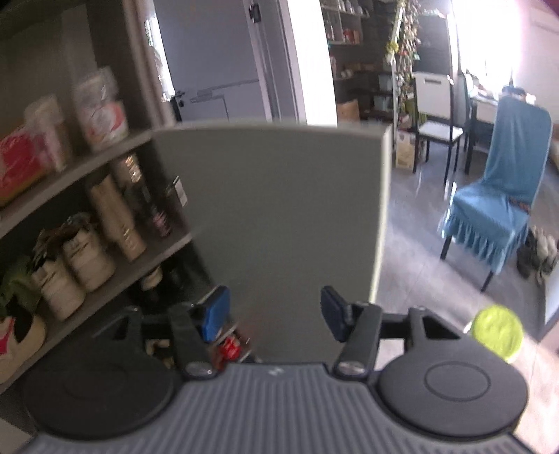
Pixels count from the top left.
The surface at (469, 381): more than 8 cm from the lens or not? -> Nope.
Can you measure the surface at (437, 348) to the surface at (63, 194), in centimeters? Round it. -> 72 cm.
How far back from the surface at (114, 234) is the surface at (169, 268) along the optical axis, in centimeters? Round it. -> 15 cm.
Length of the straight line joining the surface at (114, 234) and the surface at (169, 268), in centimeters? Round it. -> 18 cm.
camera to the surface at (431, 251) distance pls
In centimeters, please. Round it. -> 127 cm.
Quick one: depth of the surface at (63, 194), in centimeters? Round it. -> 47 cm.
